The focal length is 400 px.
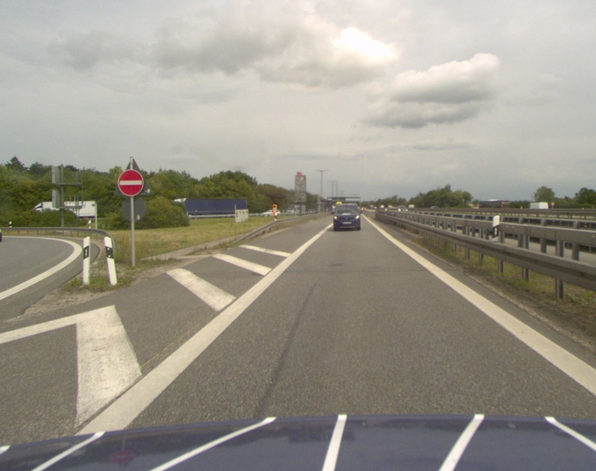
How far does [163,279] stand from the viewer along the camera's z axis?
34.0 feet

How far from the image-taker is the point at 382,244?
1694 centimetres

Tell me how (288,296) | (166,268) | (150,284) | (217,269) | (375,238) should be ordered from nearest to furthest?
(288,296) → (150,284) → (217,269) → (166,268) → (375,238)

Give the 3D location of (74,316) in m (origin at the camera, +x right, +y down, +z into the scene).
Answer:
(-3.60, 1.31, 7.24)

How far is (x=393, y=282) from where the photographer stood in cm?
865

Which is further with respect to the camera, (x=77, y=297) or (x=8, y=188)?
(x=8, y=188)

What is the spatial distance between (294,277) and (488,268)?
16.8ft

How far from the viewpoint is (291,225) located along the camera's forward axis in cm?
3694

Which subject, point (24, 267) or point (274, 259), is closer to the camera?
point (274, 259)

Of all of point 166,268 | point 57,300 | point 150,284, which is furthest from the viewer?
point 166,268

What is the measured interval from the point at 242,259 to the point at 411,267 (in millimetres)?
5725

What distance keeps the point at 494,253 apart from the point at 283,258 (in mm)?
7181

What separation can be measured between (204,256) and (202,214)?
207 ft

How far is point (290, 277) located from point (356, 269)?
191cm

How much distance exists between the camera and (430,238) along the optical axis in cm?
1694

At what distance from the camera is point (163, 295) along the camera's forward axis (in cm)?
859

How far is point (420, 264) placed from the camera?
1110 centimetres

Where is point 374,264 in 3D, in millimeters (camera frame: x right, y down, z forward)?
(2247, 808, 11373)

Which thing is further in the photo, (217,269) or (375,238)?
(375,238)

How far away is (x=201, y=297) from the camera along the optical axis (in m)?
8.23

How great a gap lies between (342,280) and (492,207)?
47990 mm

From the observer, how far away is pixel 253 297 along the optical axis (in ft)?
26.7

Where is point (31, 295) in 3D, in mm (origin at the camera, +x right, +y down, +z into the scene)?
(-5604, 1245, 9489)
